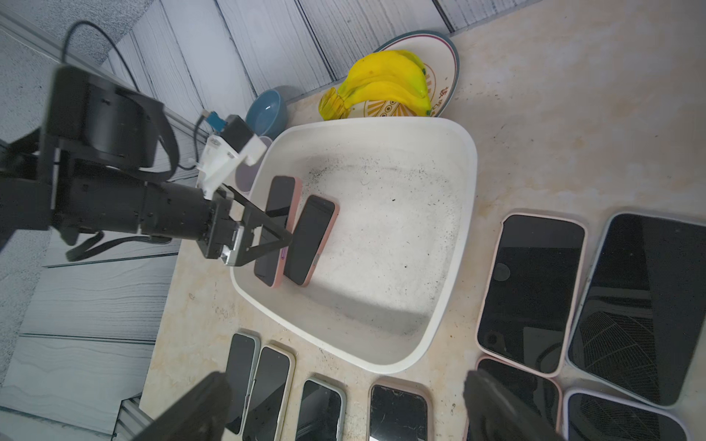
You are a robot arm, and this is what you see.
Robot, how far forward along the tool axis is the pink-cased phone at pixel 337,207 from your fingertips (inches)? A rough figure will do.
Roughly 13 inches.
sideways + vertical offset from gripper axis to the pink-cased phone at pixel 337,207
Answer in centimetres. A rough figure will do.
The gripper should go 2 centimetres left and 6 centimetres down.
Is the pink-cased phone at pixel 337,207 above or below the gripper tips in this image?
In the image, the pink-cased phone at pixel 337,207 is above the gripper tips.
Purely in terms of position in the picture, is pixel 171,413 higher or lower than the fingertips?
In the picture, pixel 171,413 appears lower than the fingertips.
